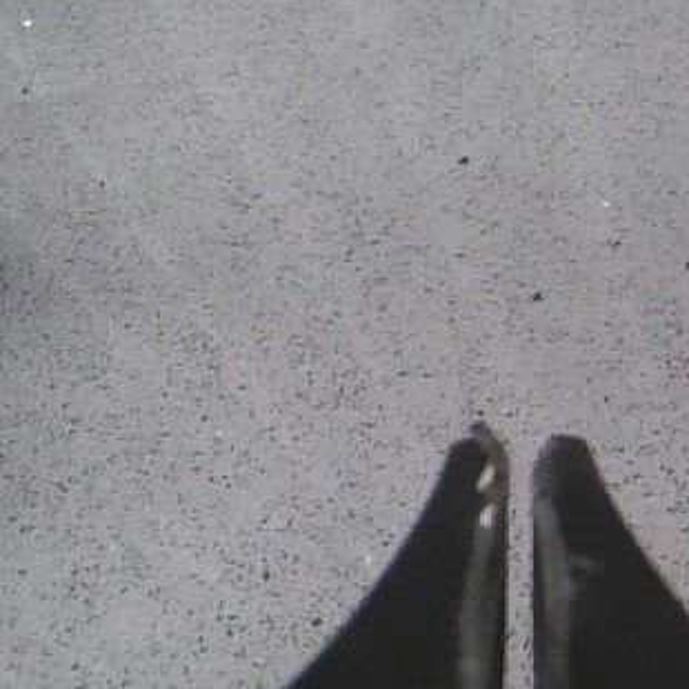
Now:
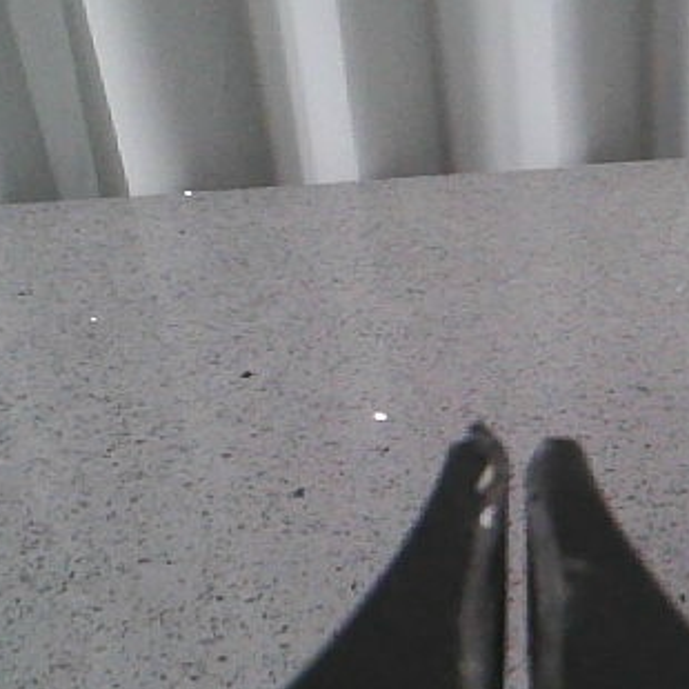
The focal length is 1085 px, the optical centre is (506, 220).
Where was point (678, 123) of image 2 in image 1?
out of view
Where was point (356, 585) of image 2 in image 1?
[608, 399]
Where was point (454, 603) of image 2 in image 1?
on the gripper
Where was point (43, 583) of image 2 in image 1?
[317, 399]
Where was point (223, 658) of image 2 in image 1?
hidden
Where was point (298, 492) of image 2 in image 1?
[536, 296]
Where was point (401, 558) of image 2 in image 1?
on the gripper
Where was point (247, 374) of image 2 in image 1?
[465, 160]
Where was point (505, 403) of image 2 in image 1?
out of view
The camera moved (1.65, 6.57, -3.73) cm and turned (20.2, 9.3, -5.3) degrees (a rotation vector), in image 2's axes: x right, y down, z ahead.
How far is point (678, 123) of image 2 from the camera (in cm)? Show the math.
Same point in image 1: out of view, so can't triangulate
Depth by eye ~ 68.9 cm
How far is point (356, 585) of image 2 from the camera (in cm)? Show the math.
Same point in image 1: (608, 399)
Lens distortion: small
Corrected for the turn = (608, 399) rotated by (-20.2, -9.3, 5.3) degrees = (393, 837)
Parallax in y = 837 - 585 = 252 px
Pixels from centre = 837 - 220 = 617 px
Depth = (focal length * move down - pixels from centre * move ahead) / parallax = (1085 * 6.57 - 617 * (-3.73)) / 252 = (7128.45 - (-2301.41)) / 252 = 9429.86 / 252 = 37.4 cm
